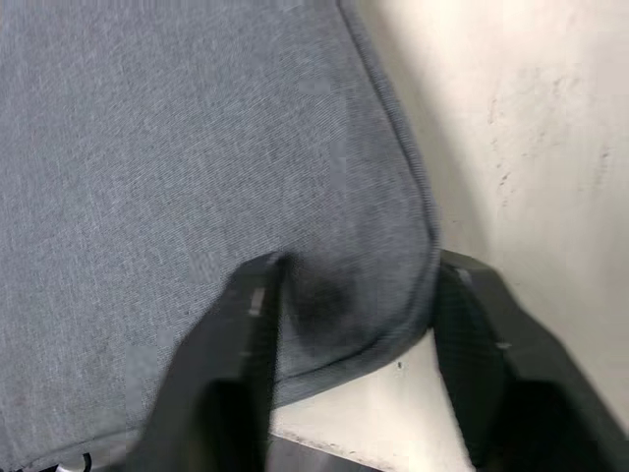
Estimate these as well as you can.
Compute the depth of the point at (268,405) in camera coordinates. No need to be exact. In camera coordinates, the point at (268,405) has a depth of 0.07 metres.
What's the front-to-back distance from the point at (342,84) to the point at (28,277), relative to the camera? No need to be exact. In this image, the point at (28,277) is behind the point at (342,84) by roughly 0.05 metres.
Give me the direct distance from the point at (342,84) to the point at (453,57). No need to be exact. As the crow flies, the point at (342,84) to the point at (453,57) is 0.04 metres.
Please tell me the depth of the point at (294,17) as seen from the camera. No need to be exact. From the viewpoint of this photo, the point at (294,17) is 0.09 metres away.
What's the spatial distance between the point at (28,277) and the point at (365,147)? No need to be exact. A string stretched from the point at (28,277) to the point at (365,147) would measure 0.13 metres.
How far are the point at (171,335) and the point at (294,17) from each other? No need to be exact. In the real scene, the point at (171,335) and the point at (294,17) are separated by 0.09 metres, point to point.
